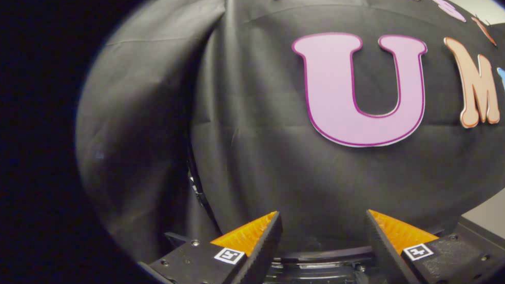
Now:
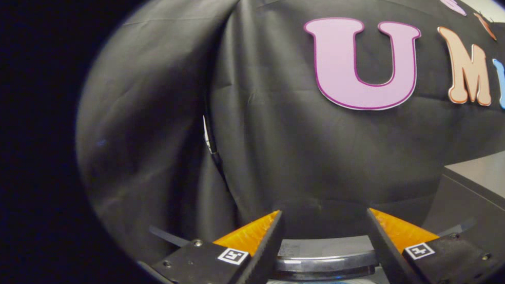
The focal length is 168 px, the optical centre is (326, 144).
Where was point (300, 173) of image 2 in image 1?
[295, 216]
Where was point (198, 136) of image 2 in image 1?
[181, 177]
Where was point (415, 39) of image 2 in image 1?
[421, 55]
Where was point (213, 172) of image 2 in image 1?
[201, 213]
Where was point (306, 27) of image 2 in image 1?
[295, 46]
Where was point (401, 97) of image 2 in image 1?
[408, 128]
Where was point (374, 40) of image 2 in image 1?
[375, 59]
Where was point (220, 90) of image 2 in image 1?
[200, 127]
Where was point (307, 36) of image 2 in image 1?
[296, 58]
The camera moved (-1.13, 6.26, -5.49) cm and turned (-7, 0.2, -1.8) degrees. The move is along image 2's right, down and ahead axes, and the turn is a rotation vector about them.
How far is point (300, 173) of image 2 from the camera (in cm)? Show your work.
In image 1: (295, 216)
Lens distortion: too large to triangulate
Depth by eye ≈ 45.5 cm
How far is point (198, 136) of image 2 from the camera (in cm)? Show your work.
In image 1: (181, 177)
Lens distortion: too large to triangulate
Depth by eye ≈ 32.1 cm
